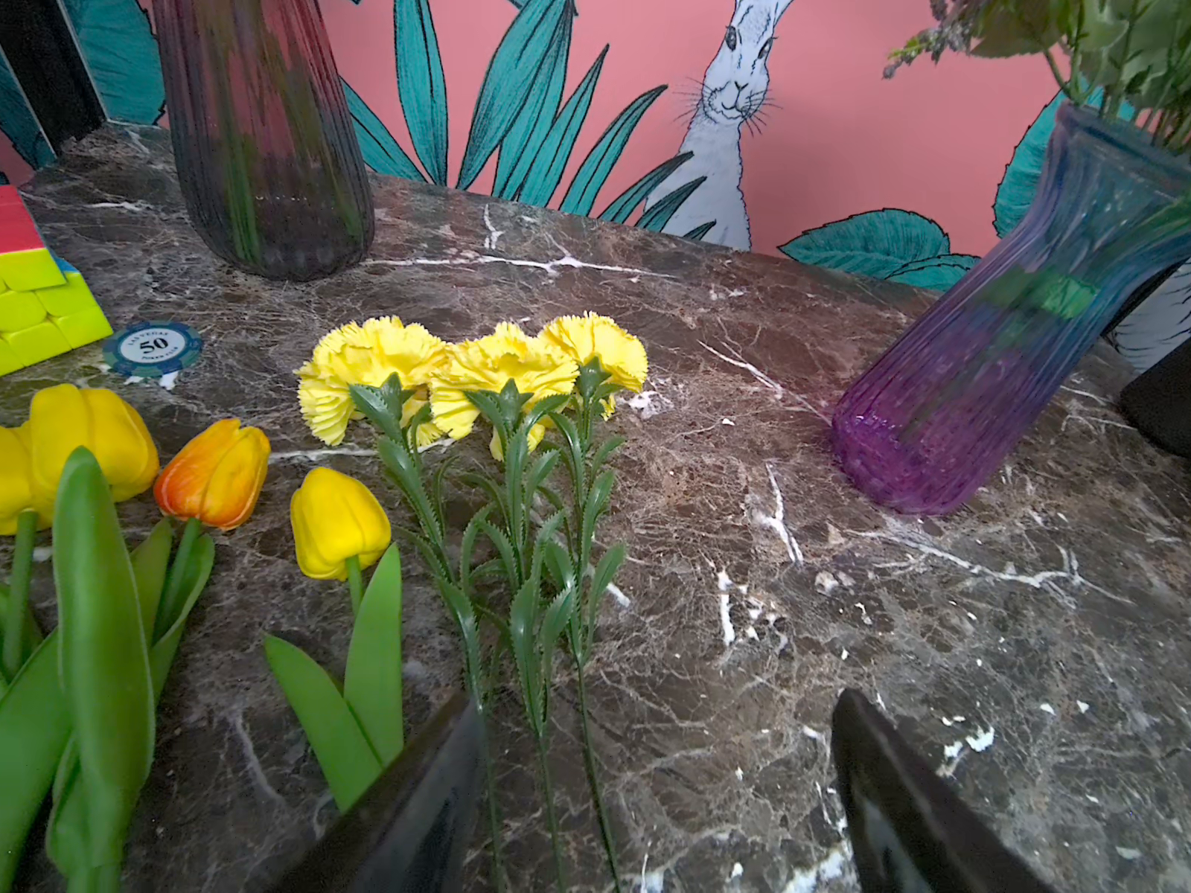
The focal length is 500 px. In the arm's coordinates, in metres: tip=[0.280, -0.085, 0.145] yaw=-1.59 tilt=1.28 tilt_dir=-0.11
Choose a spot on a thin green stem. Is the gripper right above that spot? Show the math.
Thin green stem: at (354, 562)
Where the gripper would land: (548, 844)
Gap right in the image ≈ -0.096 m
Gap up in the image ≈ 0.080 m
Image right, in the arm's axes = (cos(yaw), sin(yaw)) = (cos(-1.59), sin(-1.59)) = (-0.019, -1.000)
Image up, in the arm's axes = (-sin(yaw), cos(yaw)) = (1.000, -0.019)
Move = gap right · image right + gap up · image up = -0.096 · (-0.019, -1.000) + 0.080 · (1.000, -0.019) = (0.082, 0.094) m
New position = tip + move = (0.280, -0.085) + (0.082, 0.094) = (0.362, 0.009) m
Distance to move = √(0.082² + 0.094²) = 0.125 m
Lined up (within 0.02 m)? 0.125 ≥ 0.02, so no
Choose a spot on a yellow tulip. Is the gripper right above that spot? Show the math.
Yellow tulip: at (339, 519)
Where the gripper would land: (548, 844)
Gap right in the image ≈ -0.104 m
Gap up in the image ≈ 0.091 m
Image right, in the arm's axes = (cos(yaw), sin(yaw)) = (cos(-1.59), sin(-1.59)) = (-0.019, -1.000)
Image up, in the arm's axes = (-sin(yaw), cos(yaw)) = (1.000, -0.019)
Move = gap right · image right + gap up · image up = -0.104 · (-0.019, -1.000) + 0.091 · (1.000, -0.019) = (0.093, 0.102) m
New position = tip + move = (0.280, -0.085) + (0.093, 0.102) = (0.373, 0.017) m
Distance to move = √(0.093² + 0.102²) = 0.138 m
Lined up (within 0.02 m)? 0.138 ≥ 0.02, so no
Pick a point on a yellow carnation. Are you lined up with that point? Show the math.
Yellow carnation: at (503, 358)
Where the gripper would land: (548, 844)
Gap right in the image ≈ -0.057 m
Gap up in the image ≈ 0.172 m
Image right, in the arm's axes = (cos(yaw), sin(yaw)) = (cos(-1.59), sin(-1.59)) = (-0.019, -1.000)
Image up, in the arm's axes = (-sin(yaw), cos(yaw)) = (1.000, -0.019)
Move = gap right · image right + gap up · image up = -0.057 · (-0.019, -1.000) + 0.172 · (1.000, -0.019) = (0.173, 0.054) m
New position = tip + move = (0.280, -0.085) + (0.173, 0.054) = (0.453, -0.031) m
Distance to move = √(0.173² + 0.054²) = 0.181 m
Lined up (within 0.02 m)? 0.181 ≥ 0.02, so no
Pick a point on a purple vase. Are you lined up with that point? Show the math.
Purple vase: at (944, 404)
Where the gripper would land: (548, 844)
Gap right in the image ≈ 0.194 m
Gap up in the image ≈ 0.192 m
Image right, in the arm's axes = (cos(yaw), sin(yaw)) = (cos(-1.59), sin(-1.59)) = (-0.019, -1.000)
Image up, in the arm's axes = (-sin(yaw), cos(yaw)) = (1.000, -0.019)
Move = gap right · image right + gap up · image up = 0.194 · (-0.019, -1.000) + 0.192 · (1.000, -0.019) = (0.188, -0.198) m
New position = tip + move = (0.280, -0.085) + (0.188, -0.198) = (0.468, -0.283) m
Distance to move = √(0.188² + (-0.198)²) = 0.273 m
Lined up (within 0.02 m)? 0.273 ≥ 0.02, so no
